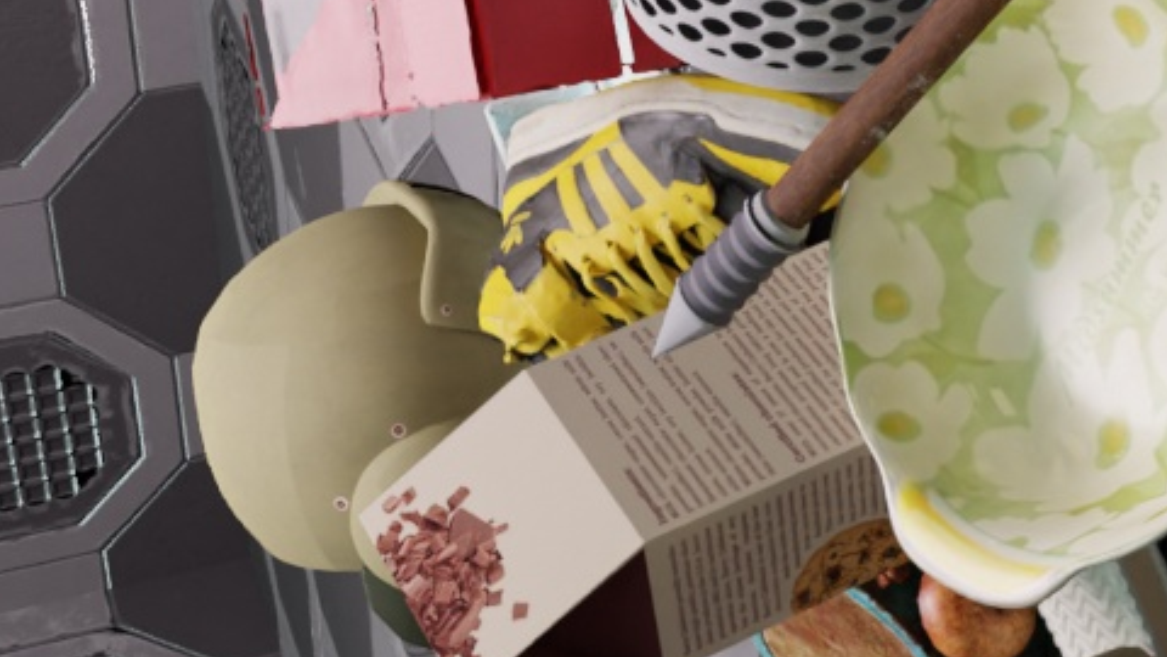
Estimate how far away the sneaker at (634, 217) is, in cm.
92.6
